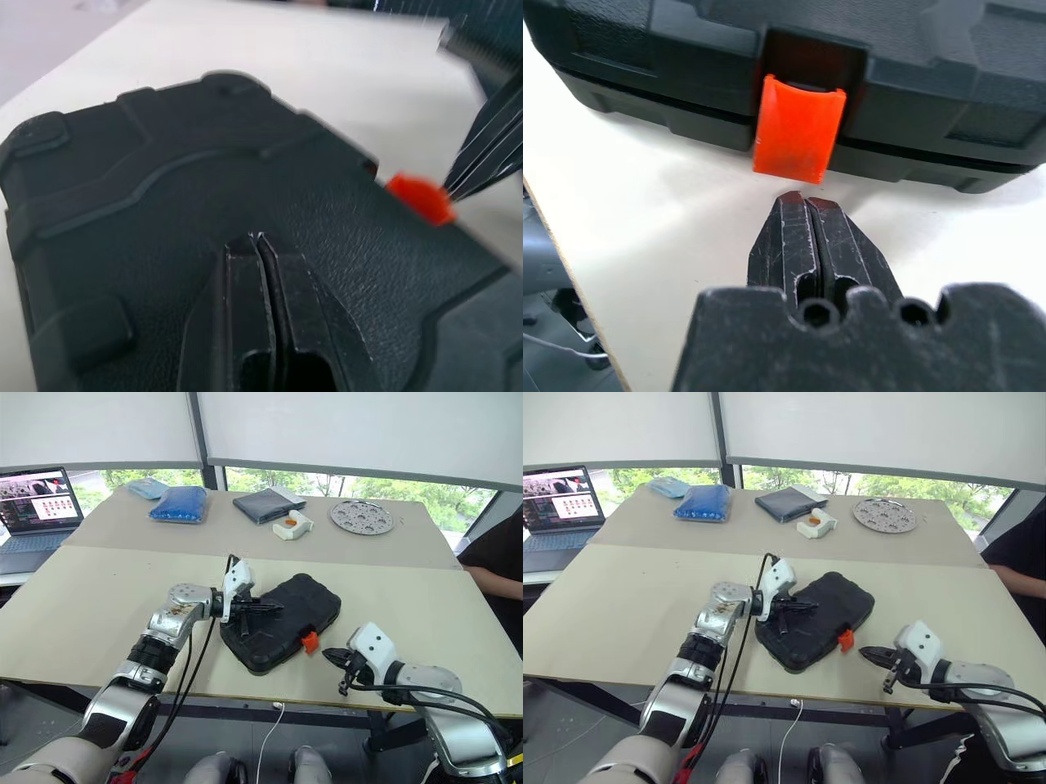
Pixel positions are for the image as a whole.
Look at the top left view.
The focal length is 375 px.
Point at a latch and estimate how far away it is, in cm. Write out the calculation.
Position in the image: (420, 196)
Opposite edges: (395, 174), (454, 220)
Apparent size = sqrt((454 - 395)**2 + (220 - 174)**2) = 75 px
Real size ~ 2.9 cm
Depth = focal length * real size / apparent size = 375 * 2.9 / 75 = 14.5 cm
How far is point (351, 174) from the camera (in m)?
0.143
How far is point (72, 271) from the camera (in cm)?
11.4
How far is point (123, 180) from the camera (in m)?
0.141
